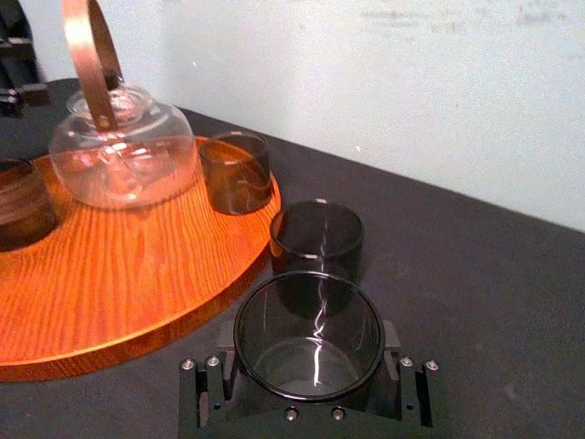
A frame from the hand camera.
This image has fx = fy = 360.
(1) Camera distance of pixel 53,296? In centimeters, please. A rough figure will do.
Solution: It's roughly 27 centimeters from the lens.
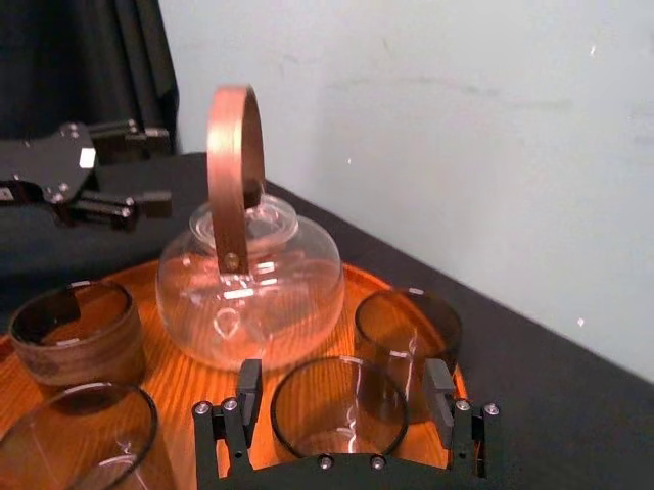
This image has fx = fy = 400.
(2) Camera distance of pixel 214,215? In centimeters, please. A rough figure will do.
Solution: It's roughly 22 centimeters from the lens.
